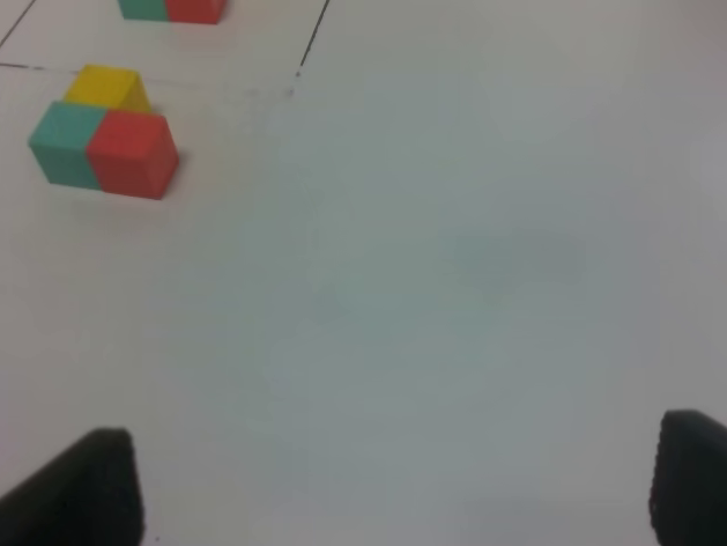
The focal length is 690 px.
The camera sees the point at [639, 366] at a depth of 38.0 cm.
The point at [607, 213] has a depth from the camera of 44.7 cm.
The distance from the point at [543, 529] to the point at [639, 366] is 10.9 cm.
The real-world distance between the point at [466, 128] and the point at [607, 213] is approximately 11.5 cm.
The point at [591, 377] lies at roughly 37.6 cm from the camera.
